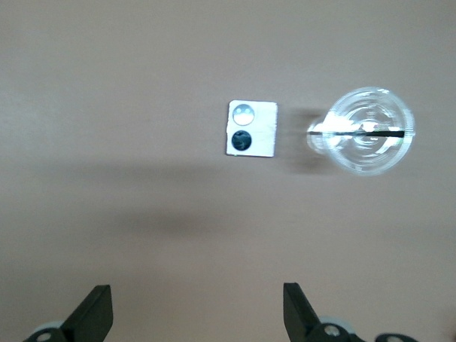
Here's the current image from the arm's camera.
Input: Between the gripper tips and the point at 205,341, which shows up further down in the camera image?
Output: the point at 205,341
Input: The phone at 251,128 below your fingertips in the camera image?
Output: no
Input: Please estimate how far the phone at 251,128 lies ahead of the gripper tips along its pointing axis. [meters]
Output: 0.314
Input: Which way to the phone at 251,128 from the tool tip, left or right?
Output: right
